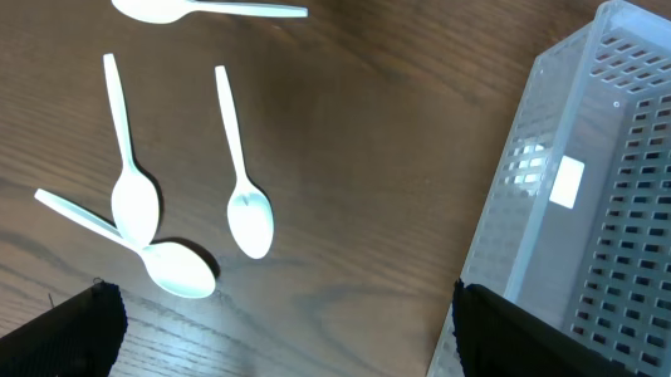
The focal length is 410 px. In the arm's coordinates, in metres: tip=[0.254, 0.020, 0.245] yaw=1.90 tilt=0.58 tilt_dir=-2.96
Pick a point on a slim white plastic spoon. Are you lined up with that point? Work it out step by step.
Slim white plastic spoon: at (249, 211)
Where the gripper would land: (254, 234)
Offset right in the image: about -0.005 m
Offset up in the image: about 0.020 m
Image right, in the arm's axes = (cos(yaw), sin(yaw)) = (cos(1.90), sin(1.90)) = (-0.323, 0.946)
Image up, in the arm's axes = (-sin(yaw), cos(yaw)) = (-0.946, -0.323)
Move = offset right * image right + offset up * image up = -0.005 * (-0.323, 0.946) + 0.020 * (-0.946, -0.323) = (-0.017, -0.011) m
Goal = tip + move = (0.254, 0.020) + (-0.017, -0.011) = (0.237, 0.009) m
Distance to move = sqrt((-0.017)^2 + (-0.011)^2) = 0.02025 m
Lined up (within 0.02 m)? 0.02025 >= 0.02, so no
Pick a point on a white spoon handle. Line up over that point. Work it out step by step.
White spoon handle: at (109, 65)
Where the gripper would land: (254, 234)
Offset right in the image: about -0.129 m
Offset up in the image: about 0.143 m
Image right, in the arm's axes = (cos(yaw), sin(yaw)) = (cos(1.90), sin(1.90)) = (-0.323, 0.946)
Image up, in the arm's axes = (-sin(yaw), cos(yaw)) = (-0.946, -0.323)
Move = offset right * image right + offset up * image up = -0.129 * (-0.323, 0.946) + 0.143 * (-0.946, -0.323) = (-0.094, -0.168) m
Goal = tip + move = (0.254, 0.020) + (-0.094, -0.168) = (0.160, -0.148) m
Distance to move = sqrt((-0.094)^2 + (-0.168)^2) = 0.193 m
Lined up already (within 0.02 m)? 0.193 >= 0.02, so no
